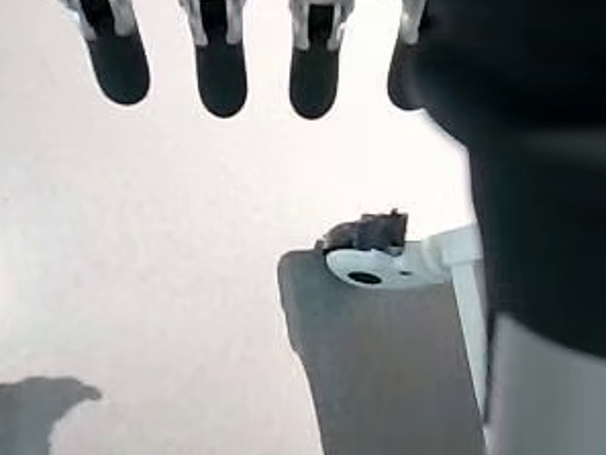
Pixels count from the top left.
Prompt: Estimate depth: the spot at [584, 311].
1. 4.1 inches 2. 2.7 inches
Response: 2

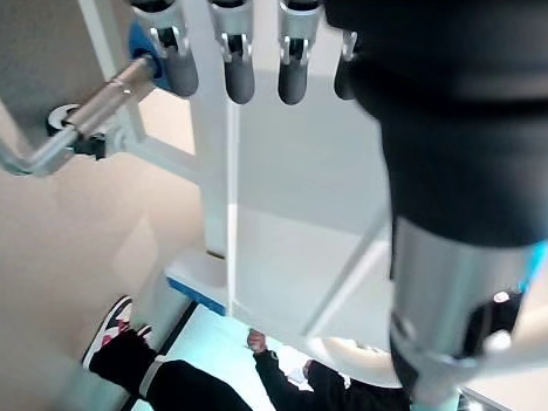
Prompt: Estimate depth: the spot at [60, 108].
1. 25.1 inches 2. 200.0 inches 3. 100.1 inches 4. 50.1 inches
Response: 1

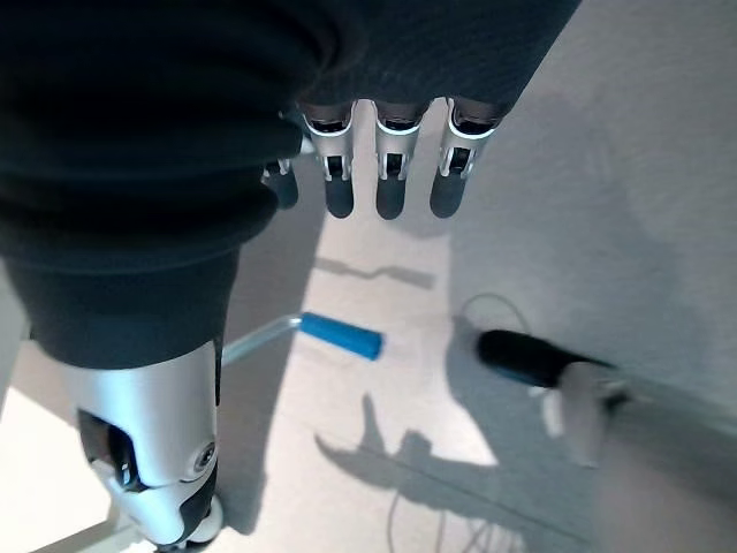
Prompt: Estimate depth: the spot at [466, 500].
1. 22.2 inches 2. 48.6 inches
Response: 1

